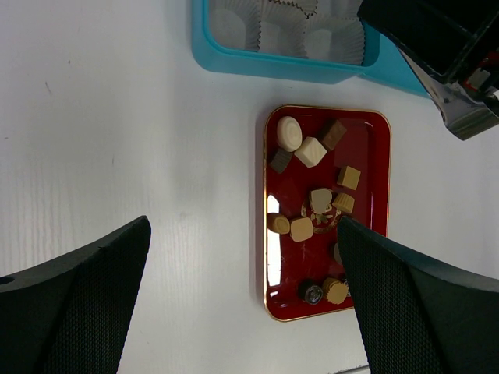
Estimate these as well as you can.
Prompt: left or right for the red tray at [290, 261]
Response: Confirmed: right.

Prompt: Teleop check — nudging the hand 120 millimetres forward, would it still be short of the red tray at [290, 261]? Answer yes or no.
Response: no

